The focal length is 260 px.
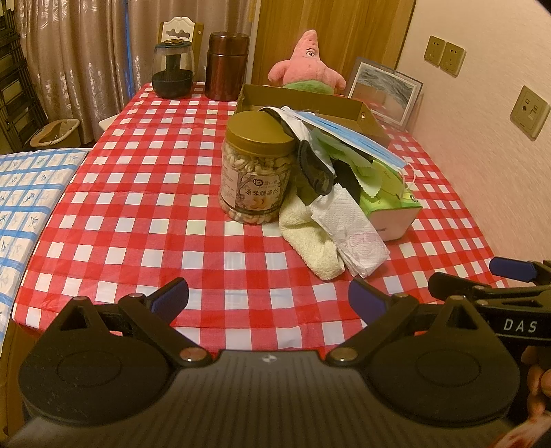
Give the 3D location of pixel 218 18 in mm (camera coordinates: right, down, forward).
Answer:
(-306, -1201, 1183)

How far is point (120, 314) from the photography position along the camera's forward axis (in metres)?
0.081

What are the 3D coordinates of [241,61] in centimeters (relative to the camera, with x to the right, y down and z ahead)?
(-7.5, -42.4, 60.3)

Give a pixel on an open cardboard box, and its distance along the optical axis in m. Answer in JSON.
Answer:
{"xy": [310, 100], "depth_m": 0.641}

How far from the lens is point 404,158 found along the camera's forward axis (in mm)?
580

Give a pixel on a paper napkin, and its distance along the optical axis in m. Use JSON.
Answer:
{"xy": [351, 228], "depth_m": 0.317}

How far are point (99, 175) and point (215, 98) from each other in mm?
403

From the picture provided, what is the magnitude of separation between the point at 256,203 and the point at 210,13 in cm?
149.9

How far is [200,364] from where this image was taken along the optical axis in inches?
2.23

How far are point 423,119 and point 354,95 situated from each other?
0.756ft

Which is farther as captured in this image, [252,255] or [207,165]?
[207,165]

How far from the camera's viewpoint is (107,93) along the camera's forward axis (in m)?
1.434

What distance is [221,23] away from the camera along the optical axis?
3.963ft

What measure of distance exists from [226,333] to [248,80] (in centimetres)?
81.5

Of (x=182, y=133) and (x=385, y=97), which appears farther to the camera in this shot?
(x=385, y=97)

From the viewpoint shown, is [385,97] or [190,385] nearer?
[190,385]

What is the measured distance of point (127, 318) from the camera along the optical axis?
77mm

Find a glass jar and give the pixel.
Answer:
(172, 69)

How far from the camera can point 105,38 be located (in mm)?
1104

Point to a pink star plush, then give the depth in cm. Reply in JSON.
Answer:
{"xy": [306, 65], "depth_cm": 61.9}

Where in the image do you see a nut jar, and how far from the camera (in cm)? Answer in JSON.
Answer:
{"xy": [256, 169], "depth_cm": 31.2}

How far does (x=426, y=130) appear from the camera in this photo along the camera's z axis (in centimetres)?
63.3

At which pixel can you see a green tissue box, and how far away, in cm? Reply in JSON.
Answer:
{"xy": [395, 210], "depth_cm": 32.0}
